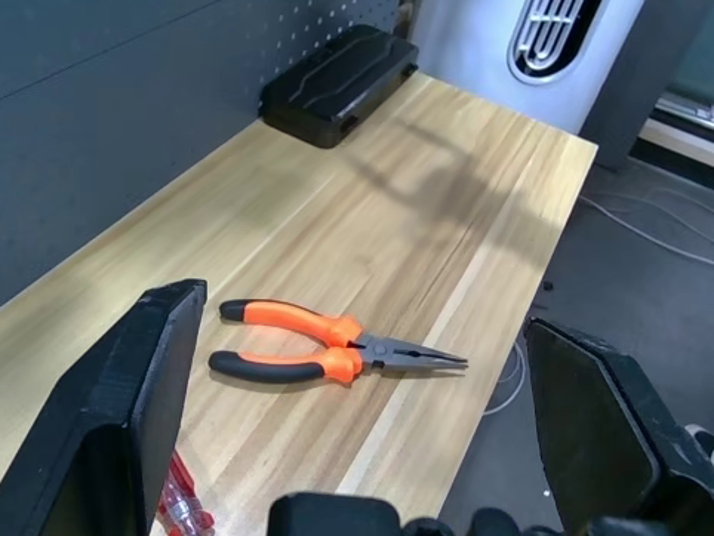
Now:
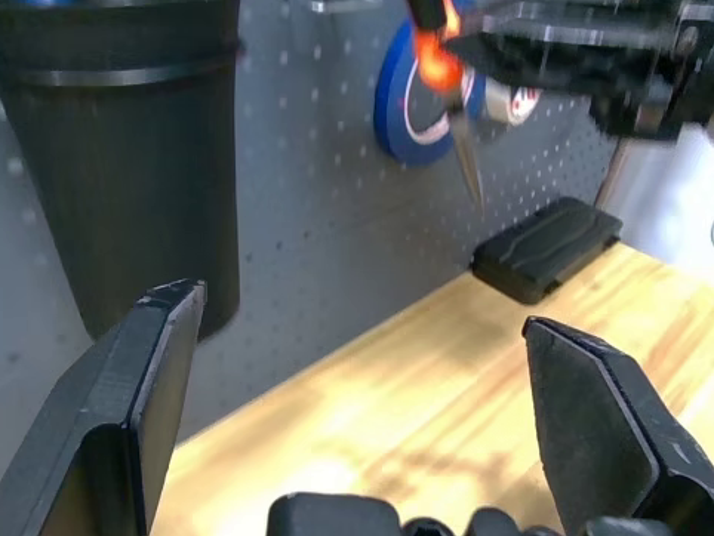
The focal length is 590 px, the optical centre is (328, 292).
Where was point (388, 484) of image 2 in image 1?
hidden
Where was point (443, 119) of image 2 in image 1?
out of view
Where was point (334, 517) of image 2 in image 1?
on the gripper
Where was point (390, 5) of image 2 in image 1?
out of view
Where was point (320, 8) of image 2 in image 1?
out of view
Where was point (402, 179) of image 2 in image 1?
out of view
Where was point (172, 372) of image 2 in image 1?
on the gripper
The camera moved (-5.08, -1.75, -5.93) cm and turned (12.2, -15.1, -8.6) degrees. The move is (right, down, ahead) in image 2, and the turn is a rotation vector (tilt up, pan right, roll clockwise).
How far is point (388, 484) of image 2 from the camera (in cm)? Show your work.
In image 1: hidden, so can't triangulate
Depth by eye ≈ 42.5 cm
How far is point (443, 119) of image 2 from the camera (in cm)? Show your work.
In image 1: out of view, so can't triangulate
Depth by eye ≈ 43.6 cm
